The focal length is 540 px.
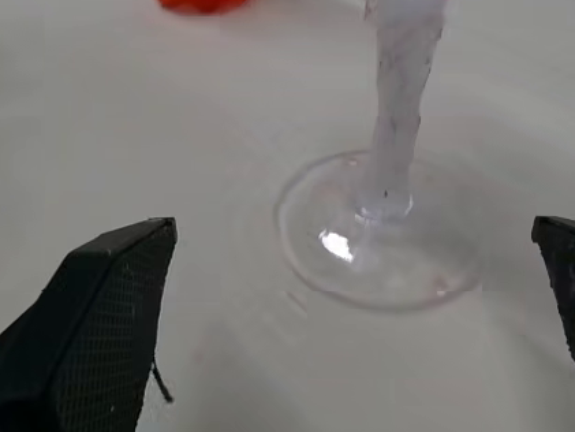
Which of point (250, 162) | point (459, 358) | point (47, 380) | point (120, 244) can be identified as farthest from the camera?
point (250, 162)

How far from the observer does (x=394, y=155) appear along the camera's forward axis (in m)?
0.163

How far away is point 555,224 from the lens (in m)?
0.096

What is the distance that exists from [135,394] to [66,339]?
0.074 ft

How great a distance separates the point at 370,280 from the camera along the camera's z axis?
17.3 cm

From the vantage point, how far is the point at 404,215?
0.613ft

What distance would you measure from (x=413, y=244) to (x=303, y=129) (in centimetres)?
7.6

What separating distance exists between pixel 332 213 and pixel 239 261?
37 millimetres

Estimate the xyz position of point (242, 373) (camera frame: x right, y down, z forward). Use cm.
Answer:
(-1.2, 4.2, 14.8)

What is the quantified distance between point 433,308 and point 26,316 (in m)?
0.125

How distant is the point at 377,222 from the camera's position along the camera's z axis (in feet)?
0.609

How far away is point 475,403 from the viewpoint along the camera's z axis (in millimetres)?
138

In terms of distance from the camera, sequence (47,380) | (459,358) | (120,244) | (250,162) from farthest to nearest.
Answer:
(250,162) → (459,358) → (120,244) → (47,380)

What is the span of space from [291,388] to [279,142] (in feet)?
0.357

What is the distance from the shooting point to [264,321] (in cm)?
16.3

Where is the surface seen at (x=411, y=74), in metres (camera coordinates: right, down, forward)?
(0.031, -0.036, 0.133)

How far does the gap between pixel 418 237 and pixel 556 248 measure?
89 mm

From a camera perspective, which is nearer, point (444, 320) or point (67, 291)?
point (67, 291)

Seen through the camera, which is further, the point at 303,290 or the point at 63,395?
the point at 303,290

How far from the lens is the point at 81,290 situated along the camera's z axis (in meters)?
0.069

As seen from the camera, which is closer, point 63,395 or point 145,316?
point 63,395

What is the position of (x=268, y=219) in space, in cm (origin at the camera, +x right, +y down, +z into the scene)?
(-0.7, 0.1, 19.3)

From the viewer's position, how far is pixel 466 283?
0.555 feet
